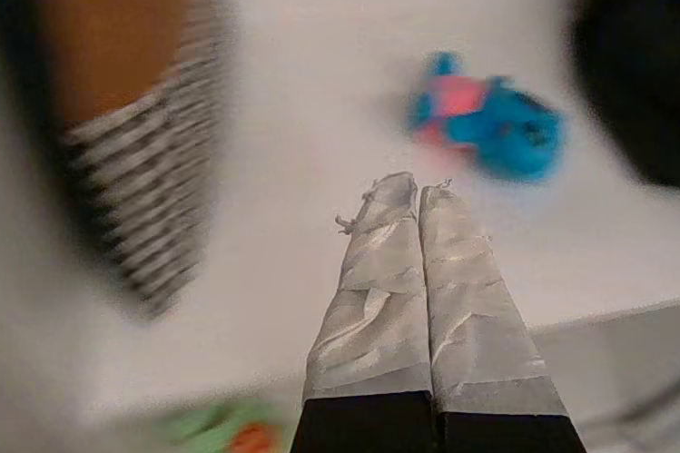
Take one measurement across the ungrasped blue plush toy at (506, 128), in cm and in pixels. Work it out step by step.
Physical span ≈ 15.2 cm
Endpoints: (425, 89), (559, 154)
Span in pixels = √((559 − 425)² + (154 − 89)²) = 149 px
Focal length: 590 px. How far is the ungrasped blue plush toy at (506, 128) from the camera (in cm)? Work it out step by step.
Distance = focal length × physical span / span in pixels = 590 × 15.2 / 149 = 60.2 cm
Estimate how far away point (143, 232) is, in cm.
45.0
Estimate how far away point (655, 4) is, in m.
0.689
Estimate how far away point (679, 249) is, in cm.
62.2
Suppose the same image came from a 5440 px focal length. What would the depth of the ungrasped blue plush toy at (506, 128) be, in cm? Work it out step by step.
Distance = focal length × physical span / span in pixels = 5440 × 15.2 / 149 = 555.0 cm
